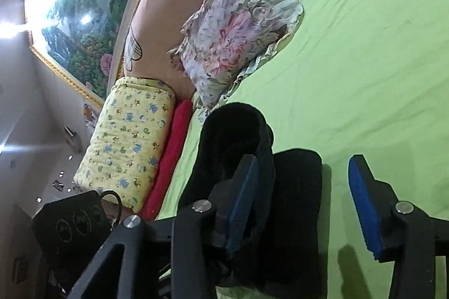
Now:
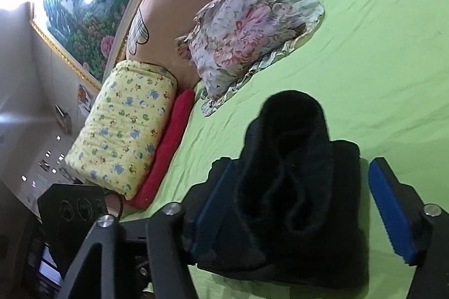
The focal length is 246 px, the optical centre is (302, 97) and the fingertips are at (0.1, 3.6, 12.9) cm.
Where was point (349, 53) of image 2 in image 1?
[322, 52]
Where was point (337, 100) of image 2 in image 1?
[310, 103]
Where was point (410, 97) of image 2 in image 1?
[374, 96]
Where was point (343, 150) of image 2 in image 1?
[296, 159]
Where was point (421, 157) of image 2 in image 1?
[381, 163]
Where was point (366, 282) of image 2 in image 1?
[324, 291]
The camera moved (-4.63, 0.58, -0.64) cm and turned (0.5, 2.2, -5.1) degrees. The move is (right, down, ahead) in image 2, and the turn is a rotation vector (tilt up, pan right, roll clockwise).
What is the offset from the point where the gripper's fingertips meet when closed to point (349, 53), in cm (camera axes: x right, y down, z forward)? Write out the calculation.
Match in image 1: (322, 52)
Lens distortion: small
Corrected for the turn = (322, 52) rotated by (-0.5, -2.2, 5.1) degrees = (316, 56)
Disparity in x = 316 - 349 = -33 px
Pixels from centre = 316 - 302 = 14 px
Depth = (focal length * move right - pixels from centre * move ahead) / disparity = (246 * (-4.63) - 14 * (-0.64)) / (-33) = (-1138.98 - (-8.96)) / (-33) = -1130.02 / (-33) = 34.2 cm
Right of the camera: about 6.7 cm
Down from the camera: about -6.4 cm
Offset = (right, down, depth) - fingertips = (6.7, -6.4, 34.2) - (0.1, 3.6, 12.9) = (6.6, -10.0, 21.3) cm
Between the fingers? no
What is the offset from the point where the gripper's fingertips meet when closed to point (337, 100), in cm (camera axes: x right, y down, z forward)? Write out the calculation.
Match in image 1: (310, 103)
Lens distortion: small
Corrected for the turn = (310, 103) rotated by (-0.5, -2.2, 5.1) degrees = (300, 105)
Disparity in x = 300 - 337 = -37 px
Pixels from centre = 300 - 302 = -2 px
Depth = (focal length * move right - pixels from centre * move ahead) / disparity = (246 * (-4.63) - (-2) * (-0.64)) / (-37) = (-1138.98 - 1.28) / (-37) = -1140.26 / (-37) = 30.8 cm
Right of the camera = (x - centre x) * depth / focal length = (337 - 302) * 30.8 / 246 = 4.4 cm
Down from the camera = (y - centre y) * depth / focal length = (100 - 97) * 30.8 / 246 = 0.4 cm
Offset = (right, down, depth) - fingertips = (4.4, 0.4, 30.8) - (0.1, 3.6, 12.9) = (4.3, -3.2, 17.9) cm
Between the fingers? no
